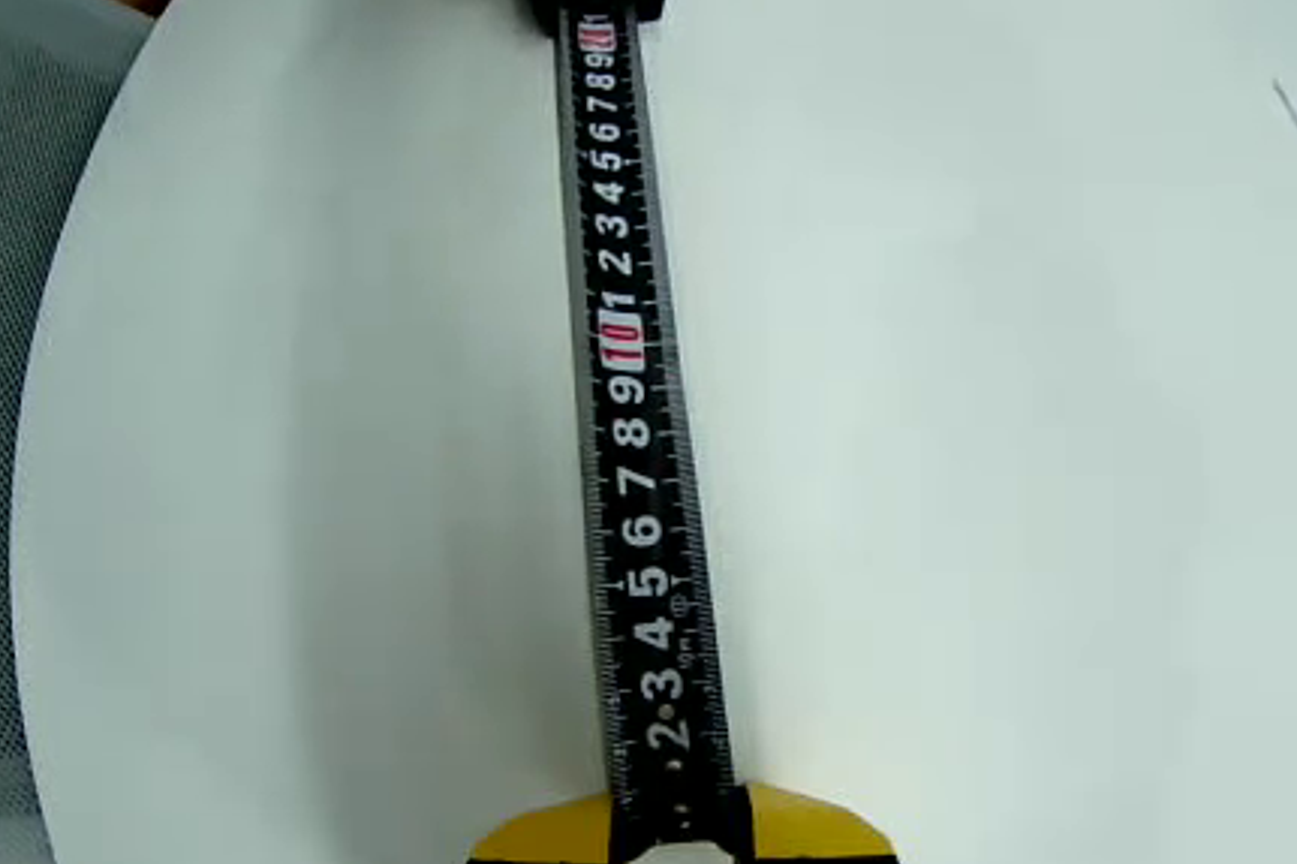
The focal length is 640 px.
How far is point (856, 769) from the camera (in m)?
0.124
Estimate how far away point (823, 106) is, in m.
0.149
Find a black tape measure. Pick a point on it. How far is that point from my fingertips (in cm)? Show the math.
Where the fingertips would meet: at (701, 786), depth: about 12.5 cm
Black tape measure: at (669, 763), depth: about 10.9 cm
Forward = object depth - fingertip depth = 10.9 - 12.5 = -1.6 cm
Right of the fingertips: about -0.6 cm
Down from the fingertips: about -1.3 cm
Distance = sqrt(forward^2 + right^2 + down^2) = sqrt((-1.6)^2 + (-0.6)^2 + (-1.3)^2) = 2.1 cm
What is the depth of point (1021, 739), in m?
0.123
